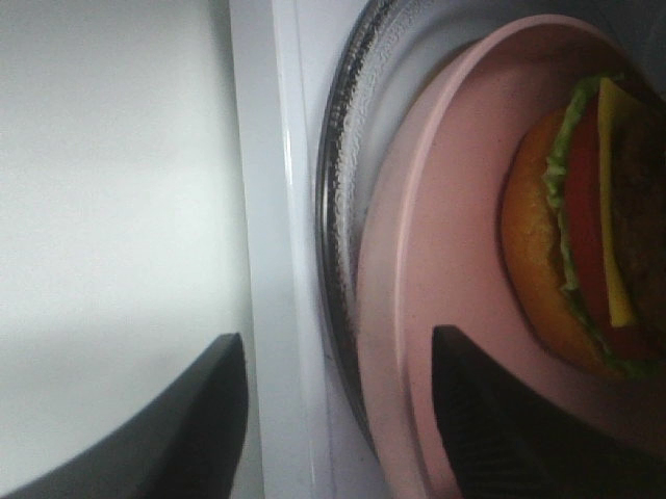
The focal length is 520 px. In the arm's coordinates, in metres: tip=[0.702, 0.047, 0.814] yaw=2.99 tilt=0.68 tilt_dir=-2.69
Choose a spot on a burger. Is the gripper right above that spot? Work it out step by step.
Burger: pixel (584, 222)
Spot straight below the gripper: (208, 318)
Gap right in the picture: about 0.088 m
Gap up in the picture: about 0.034 m
Picture right, in the arm's axes = (cos(yaw), sin(yaw)) = (cos(2.99), sin(2.99)) = (-0.989, 0.151)
Picture up, in the arm's axes = (-sin(yaw), cos(yaw)) = (-0.151, -0.989)
Move = gap right * picture right + gap up * picture up = 0.088 * (-0.989, 0.151) + 0.034 * (-0.151, -0.989) = (-0.092, -0.020) m
Goal = tip + move = (0.702, 0.047) + (-0.092, -0.020) = (0.610, 0.027) m
Length of the move = sqrt((-0.092)^2 + (-0.020)^2) = 0.094 m
Lined up (within 0.02 m)? 0.094 >= 0.02, so no
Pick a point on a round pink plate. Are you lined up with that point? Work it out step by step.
Round pink plate: pixel (431, 267)
Spot straight below the gripper: (208, 318)
Gap right in the picture: about 0.056 m
Gap up in the picture: about 0.019 m
Picture right, in the arm's axes = (cos(yaw), sin(yaw)) = (cos(2.99), sin(2.99)) = (-0.989, 0.151)
Picture up, in the arm's axes = (-sin(yaw), cos(yaw)) = (-0.151, -0.989)
Move = gap right * picture right + gap up * picture up = 0.056 * (-0.989, 0.151) + 0.019 * (-0.151, -0.989) = (-0.058, -0.010) m
Goal = tip + move = (0.702, 0.047) + (-0.058, -0.010) = (0.644, 0.037) m
Length of the move = sqrt((-0.058)^2 + (-0.010)^2) = 0.059 m
Lined up (within 0.02 m)? 0.059 >= 0.02, so no
